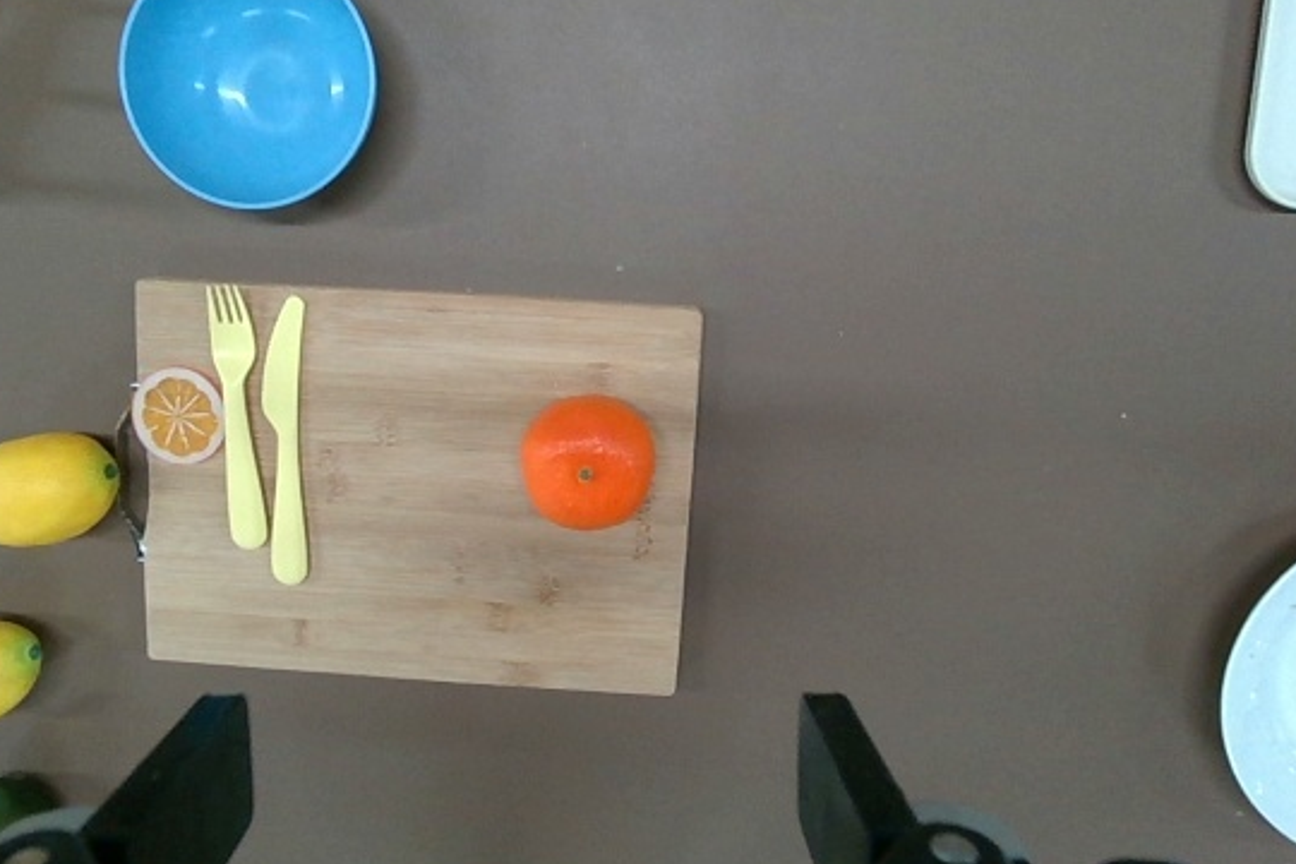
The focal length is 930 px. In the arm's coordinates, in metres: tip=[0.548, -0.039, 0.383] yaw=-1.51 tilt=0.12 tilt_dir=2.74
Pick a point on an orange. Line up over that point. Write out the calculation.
Orange: pixel (586, 450)
Where the gripper would land: (603, 345)
Gap right in the picture ≈ -0.007 m
Gap up in the picture ≈ -0.045 m
Picture right, in the arm's axes = (cos(yaw), sin(yaw)) = (cos(-1.51), sin(-1.51)) = (0.061, -0.998)
Picture up, in the arm's axes = (-sin(yaw), cos(yaw)) = (0.998, 0.061)
Move = gap right * picture right + gap up * picture up = -0.007 * (0.061, -0.998) + (-0.045) * (0.998, 0.061) = (-0.045, 0.004) m
New position = tip + move = (0.548, -0.039) + (-0.045, 0.004) = (0.503, -0.035) m
Length of the move = sqrt((-0.045)^2 + 0.004^2) = 0.045 m
Already lined up (within 0.02 m)? 0.045 >= 0.02, so no
